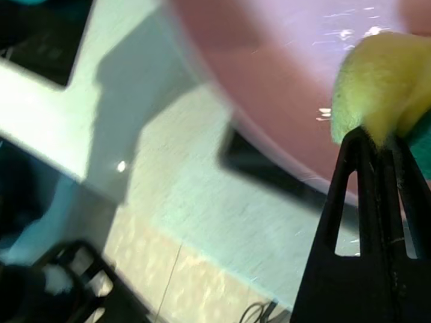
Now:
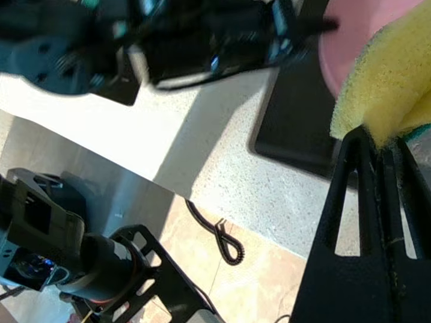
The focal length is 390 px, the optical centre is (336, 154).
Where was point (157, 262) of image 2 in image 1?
[107, 288]
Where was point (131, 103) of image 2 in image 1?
[63, 84]
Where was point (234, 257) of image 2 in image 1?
hidden
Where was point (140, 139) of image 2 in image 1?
[77, 133]
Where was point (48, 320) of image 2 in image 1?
out of view
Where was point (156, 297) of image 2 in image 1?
out of view
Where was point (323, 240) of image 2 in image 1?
on the gripper
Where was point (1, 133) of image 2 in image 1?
out of view
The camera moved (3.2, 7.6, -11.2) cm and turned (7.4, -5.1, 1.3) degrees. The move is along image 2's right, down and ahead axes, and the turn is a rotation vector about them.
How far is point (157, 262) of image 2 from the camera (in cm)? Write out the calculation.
Same point in image 1: (107, 288)
Lens distortion: small
With the camera's turn undone = (107, 288) rotated by (-7.4, 5.1, -1.3) degrees = (144, 344)
Disparity in y = 344 - 262 = 82 px
Pixels from centre = 344 - 154 = 190 px
Depth = (focal length * move down - pixels from centre * move ahead) / disparity = (390 * 7.6 - 190 * (-11.2)) / 82 = (2964 - (-2128)) / 82 = 5092 / 82 = 62.1 cm
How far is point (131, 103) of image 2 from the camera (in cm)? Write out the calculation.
Same point in image 1: (63, 84)
Lens distortion: small
With the camera's turn undone = (63, 84) rotated by (-7.4, 5.1, -1.3) degrees = (114, 143)
Disparity in y = 143 - 103 = 40 px
Pixels from centre = 143 - 154 = -11 px
Depth = (focal length * move down - pixels from centre * move ahead) / disparity = (390 * 7.6 - (-11) * (-11.2)) / 40 = (2964 - 123.2) / 40 = 2840.8 / 40 = 71.0 cm
